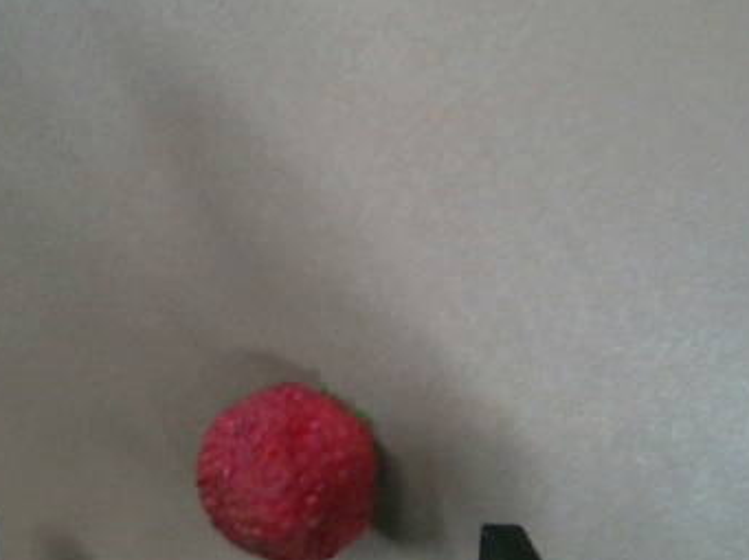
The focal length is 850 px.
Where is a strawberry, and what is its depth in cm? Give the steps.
Position in the image: (286, 475)
Edges: (255, 391), (330, 559)
Span in the image = √((330 − 255)² + (559 − 391)²) = 184 px
Physical span ≈ 3.1 cm
Depth = focal length × physical span ÷ span in the image = 850 × 3.1 ÷ 184 = 14.3 cm
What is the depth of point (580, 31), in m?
0.153
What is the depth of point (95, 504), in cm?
16.3
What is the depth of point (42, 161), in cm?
16.0
